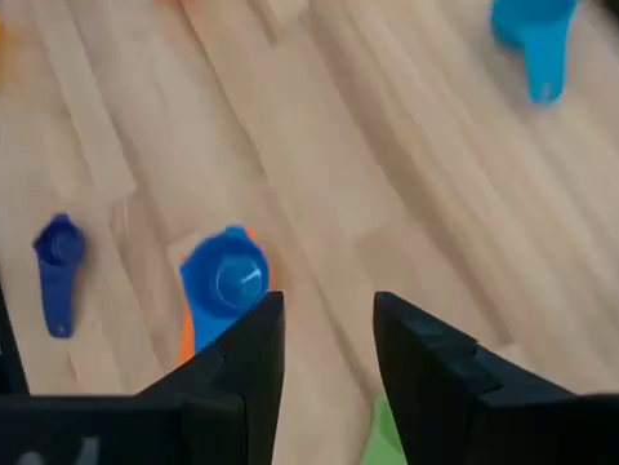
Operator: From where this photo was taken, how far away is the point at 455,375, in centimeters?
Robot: 6.6cm.
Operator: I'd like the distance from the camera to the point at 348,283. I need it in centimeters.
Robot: 41.7cm.
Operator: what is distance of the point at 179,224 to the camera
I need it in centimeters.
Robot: 45.2cm.
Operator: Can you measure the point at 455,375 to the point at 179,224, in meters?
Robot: 0.421m.
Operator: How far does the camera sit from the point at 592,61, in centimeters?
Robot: 43.4cm.
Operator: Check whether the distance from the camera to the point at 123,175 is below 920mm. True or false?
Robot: True.
